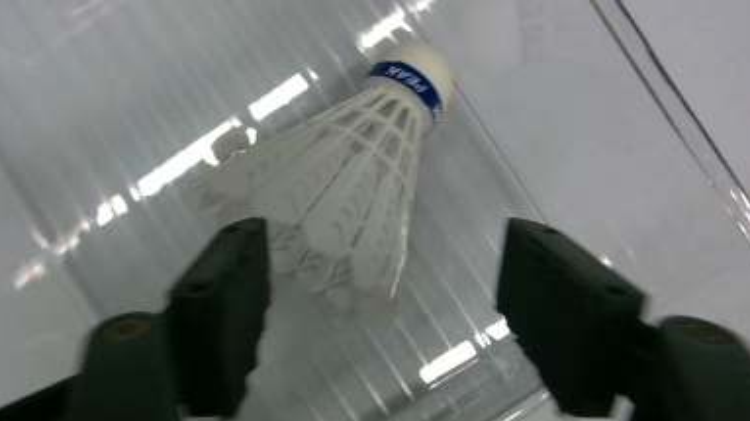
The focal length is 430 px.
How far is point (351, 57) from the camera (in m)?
0.143
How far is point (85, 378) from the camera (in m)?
0.058
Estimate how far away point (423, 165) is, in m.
0.142
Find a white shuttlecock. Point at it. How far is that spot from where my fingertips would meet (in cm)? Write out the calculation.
Where the fingertips would meet: pixel (385, 259), depth ≈ 11.2 cm
White shuttlecock: pixel (353, 196), depth ≈ 14.0 cm
Ahead = object depth − fingertip depth = 14.0 − 11.2 = 2.8 cm
Right of the fingertips ≈ -0.8 cm
Down from the fingertips ≈ -1.9 cm
Distance = √(ahead² + right² + down²) = √(2.8² + (-0.8)² + (-1.9)²) = 3.5 cm
